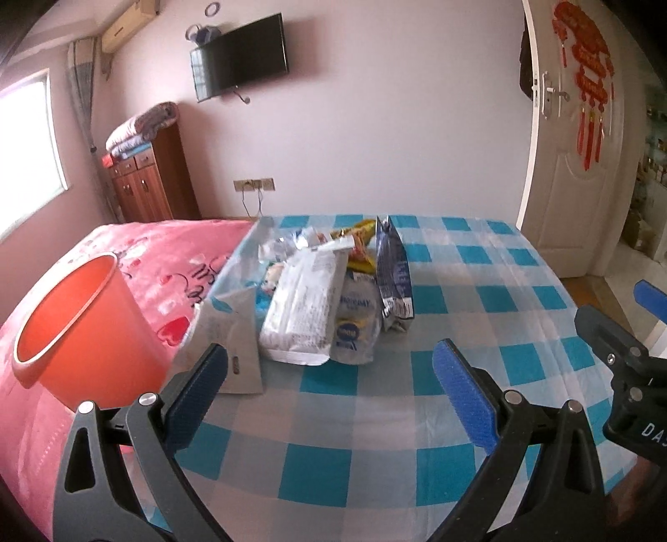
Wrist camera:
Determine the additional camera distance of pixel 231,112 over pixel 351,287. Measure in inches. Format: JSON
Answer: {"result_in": 45}
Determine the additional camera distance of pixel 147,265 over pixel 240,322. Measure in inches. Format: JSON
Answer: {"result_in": 15}
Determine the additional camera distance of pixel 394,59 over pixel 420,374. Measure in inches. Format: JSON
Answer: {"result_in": 29}
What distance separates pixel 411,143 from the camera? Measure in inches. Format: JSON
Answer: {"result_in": 50}
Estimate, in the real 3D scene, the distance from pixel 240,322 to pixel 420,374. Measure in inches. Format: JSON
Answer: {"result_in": 8}
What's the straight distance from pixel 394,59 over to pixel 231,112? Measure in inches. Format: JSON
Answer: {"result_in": 43}
